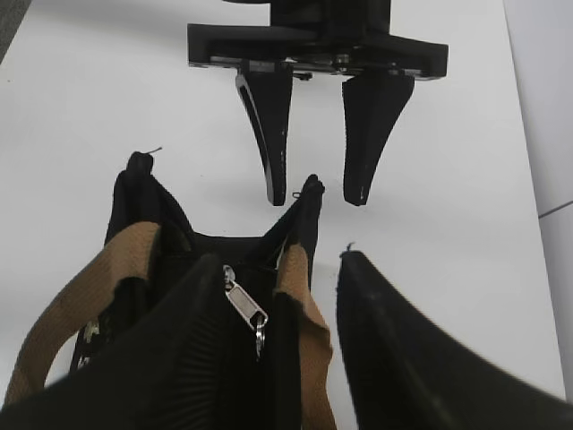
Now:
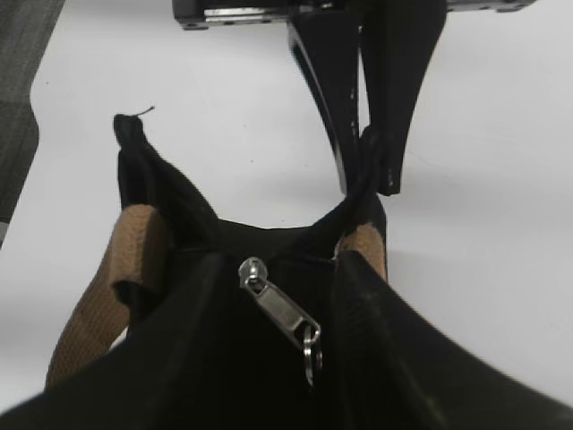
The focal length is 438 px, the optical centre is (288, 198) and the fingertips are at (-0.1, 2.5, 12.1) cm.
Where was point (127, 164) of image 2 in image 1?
[125, 186]
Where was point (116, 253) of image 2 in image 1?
[127, 257]
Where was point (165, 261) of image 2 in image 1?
[158, 263]
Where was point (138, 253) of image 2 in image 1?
[146, 257]
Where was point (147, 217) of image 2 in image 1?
[154, 231]
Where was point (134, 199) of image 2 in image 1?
[133, 215]
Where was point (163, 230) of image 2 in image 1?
[158, 241]
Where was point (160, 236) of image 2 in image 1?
[156, 246]
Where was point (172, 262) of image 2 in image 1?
[163, 264]
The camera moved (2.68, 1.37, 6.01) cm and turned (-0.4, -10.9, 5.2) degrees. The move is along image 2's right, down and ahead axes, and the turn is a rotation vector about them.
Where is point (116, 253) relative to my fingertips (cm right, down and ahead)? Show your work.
Same point in image 1: (127, 257)
Lens distortion: small
Without the rotation = (127, 257) rotated by (0.4, 10.9, -5.2) degrees = (222, 261)
Disparity in x = 222 - 116 = 106 px
Pixels from centre = 222 - 288 = -66 px
Depth = (focal length * move right - pixels from centre * move ahead) / disparity = (438 * 2.68 - (-66) * 6.01) / 106 = (1173.84 - (-396.66)) / 106 = 1570.5 / 106 = 14.8 cm
Right of the camera = (x - centre x) * depth / focal length = (116 - 288) * 14.8 / 438 = -5.8 cm
Down from the camera = (y - centre y) * depth / focal length = (253 - 198) * 14.8 / 438 = 1.9 cm
From the fingertips = (right, down, depth) - fingertips = (-5.8, 1.9, 14.8) - (-0.1, 2.5, 12.1) = (-5.7, -0.6, 2.7) cm
Between the fingers? no
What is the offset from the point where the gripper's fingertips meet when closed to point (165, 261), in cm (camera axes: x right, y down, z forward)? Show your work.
Same point in image 1: (158, 263)
Lens distortion: small
Without the rotation = (158, 263) rotated by (0.4, 10.9, -5.2) degrees = (251, 265)
Disparity in x = 251 - 165 = 86 px
Pixels from centre = 251 - 288 = -37 px
Depth = (focal length * move right - pixels from centre * move ahead) / disparity = (438 * 2.68 - (-37) * 6.01) / 86 = (1173.84 - (-222.37)) / 86 = 1396.21 / 86 = 16.2 cm
Right of the camera = (x - centre x) * depth / focal length = (165 - 288) * 16.2 / 438 = -4.5 cm
Down from the camera = (y - centre y) * depth / focal length = (261 - 198) * 16.2 / 438 = 2.3 cm
From the fingertips = (right, down, depth) - fingertips = (-4.5, 2.3, 16.2) - (-0.1, 2.5, 12.1) = (-4.4, -0.2, 4.1) cm
Between the fingers? no
